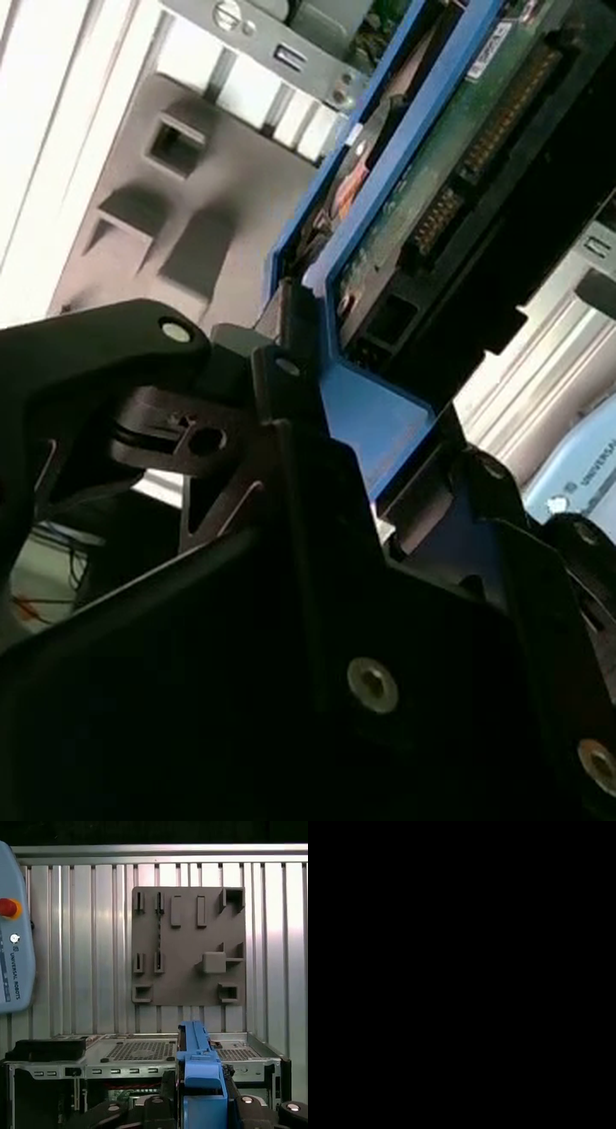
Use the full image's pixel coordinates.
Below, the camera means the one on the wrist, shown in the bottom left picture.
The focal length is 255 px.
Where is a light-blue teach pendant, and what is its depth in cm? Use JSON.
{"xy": [1, 926], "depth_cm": 42.7}
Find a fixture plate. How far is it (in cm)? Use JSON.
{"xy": [189, 946], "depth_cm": 46.1}
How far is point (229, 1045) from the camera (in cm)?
42.5
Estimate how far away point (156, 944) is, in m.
0.459
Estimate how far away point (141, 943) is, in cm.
46.0
